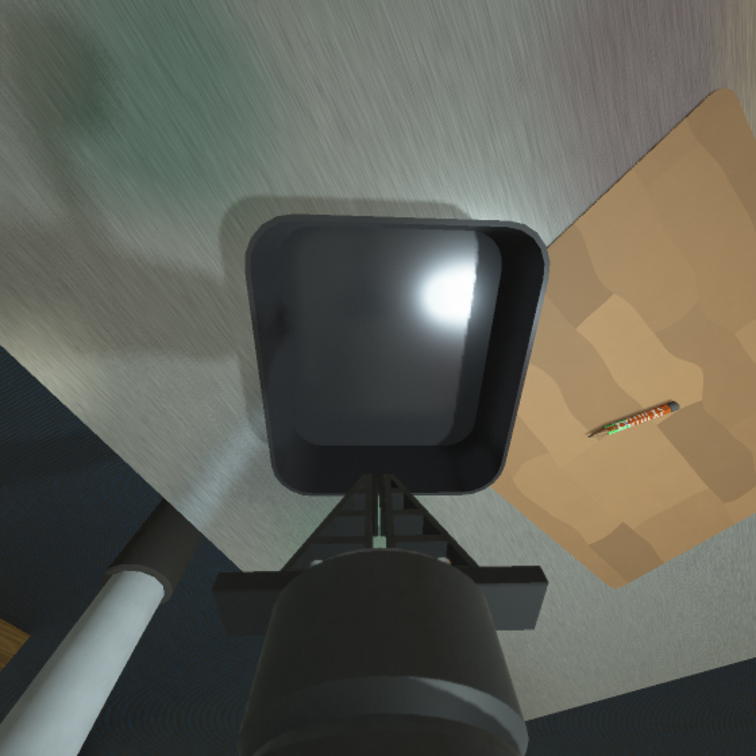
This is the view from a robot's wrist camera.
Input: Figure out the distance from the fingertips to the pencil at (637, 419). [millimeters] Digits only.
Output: 363
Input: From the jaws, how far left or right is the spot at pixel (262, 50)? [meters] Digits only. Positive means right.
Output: -0.082
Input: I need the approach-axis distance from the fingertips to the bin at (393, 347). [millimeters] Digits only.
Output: 190
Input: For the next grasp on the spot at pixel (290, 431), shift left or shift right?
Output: left
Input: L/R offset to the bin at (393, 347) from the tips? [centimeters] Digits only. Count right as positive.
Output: 1.8
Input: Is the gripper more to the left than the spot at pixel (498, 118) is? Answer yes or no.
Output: Yes
